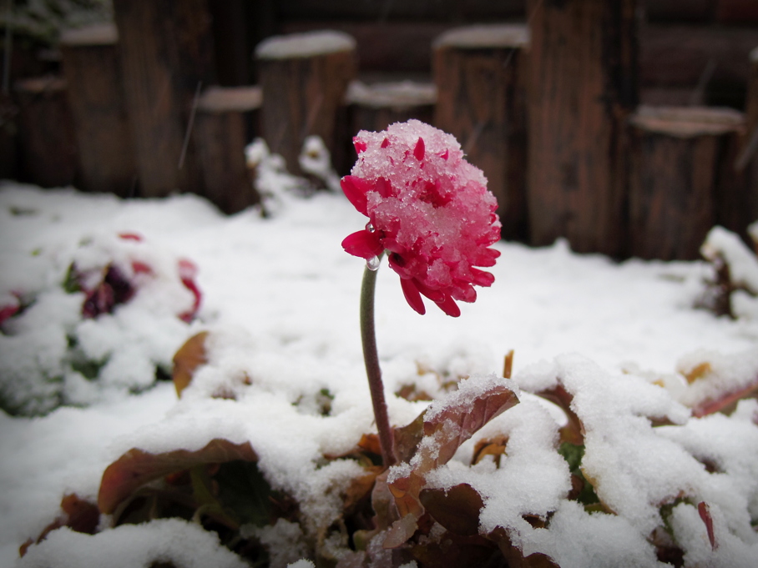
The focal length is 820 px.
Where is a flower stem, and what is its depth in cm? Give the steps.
Position in the image: (375, 365)
Edge pixels: (366, 267), (386, 466)
Apparent size = sqrt((386 - 366)**2 + (466 - 267)**2) = 200 px
Real size ~ 7.1 cm
Distance = focal length * real size / apparent size = 820 * 7.1 / 200 = 29.1 cm
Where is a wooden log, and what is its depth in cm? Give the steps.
Position in the image: (488, 110)
Edge pixels: (469, 27), (515, 238)
Apparent size = sqrt((515 - 469)**2 + (238 - 27)**2) = 216 px
Real size ~ 19.5 cm
Distance = focal length * real size / apparent size = 820 * 19.5 / 216 = 74.0 cm
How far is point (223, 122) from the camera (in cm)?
85.8
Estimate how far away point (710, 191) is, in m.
0.684
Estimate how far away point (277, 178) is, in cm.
82.8
